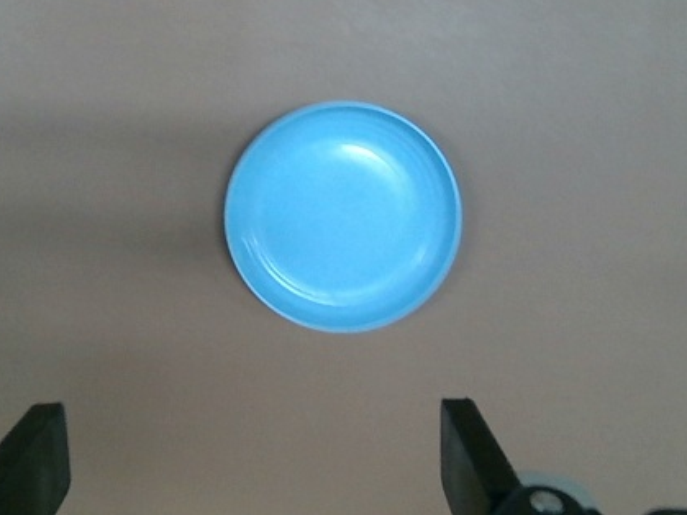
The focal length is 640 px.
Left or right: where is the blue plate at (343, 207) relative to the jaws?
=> Right.
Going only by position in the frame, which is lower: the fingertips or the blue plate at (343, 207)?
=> The fingertips.
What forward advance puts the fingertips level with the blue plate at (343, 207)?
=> Around 38.6 centimeters.
